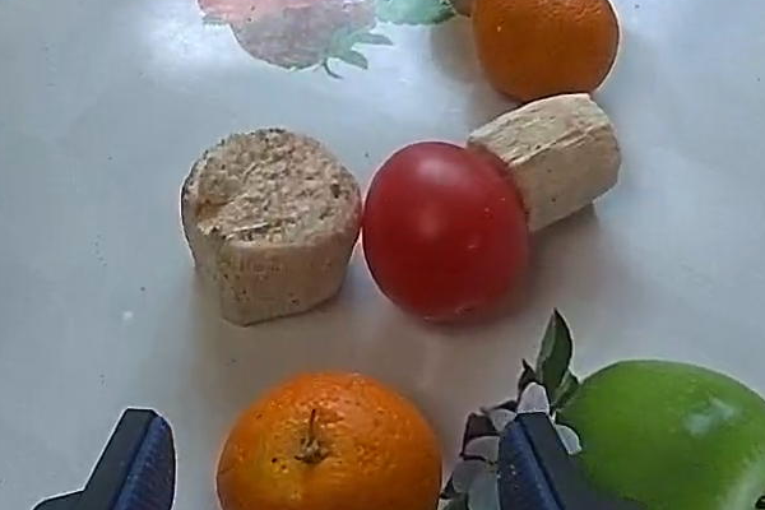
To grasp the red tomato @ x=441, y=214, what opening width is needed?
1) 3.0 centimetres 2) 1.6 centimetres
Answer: 1
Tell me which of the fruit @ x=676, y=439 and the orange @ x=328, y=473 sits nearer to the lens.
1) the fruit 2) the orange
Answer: 2
